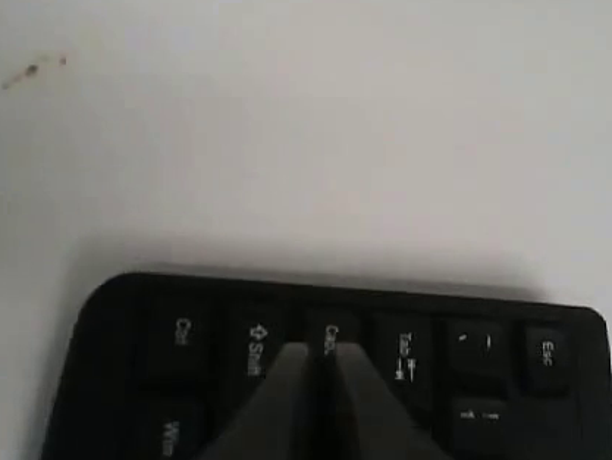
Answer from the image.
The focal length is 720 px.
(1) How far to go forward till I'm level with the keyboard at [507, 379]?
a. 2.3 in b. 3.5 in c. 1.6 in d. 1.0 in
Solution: a. 2.3 in
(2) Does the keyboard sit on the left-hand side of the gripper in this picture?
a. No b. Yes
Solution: a. No
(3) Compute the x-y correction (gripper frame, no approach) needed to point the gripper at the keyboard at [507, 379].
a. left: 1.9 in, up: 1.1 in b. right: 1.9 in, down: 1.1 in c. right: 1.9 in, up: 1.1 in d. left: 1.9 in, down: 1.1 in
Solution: b. right: 1.9 in, down: 1.1 in
